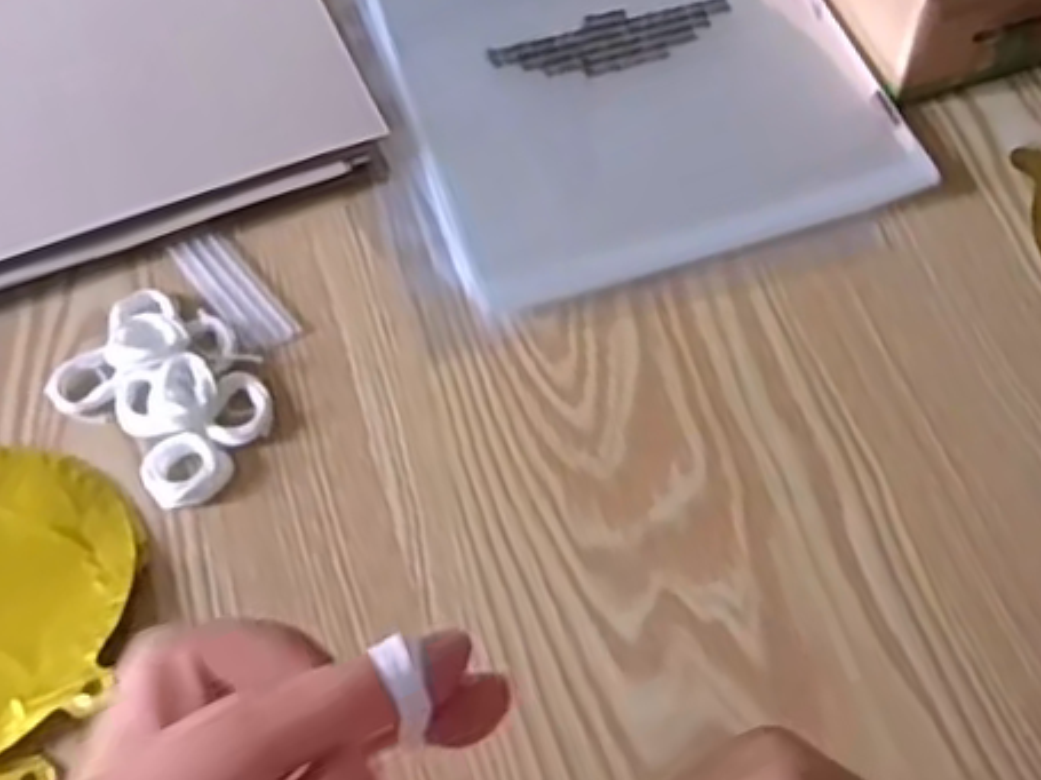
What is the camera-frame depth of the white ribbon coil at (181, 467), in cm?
46.0
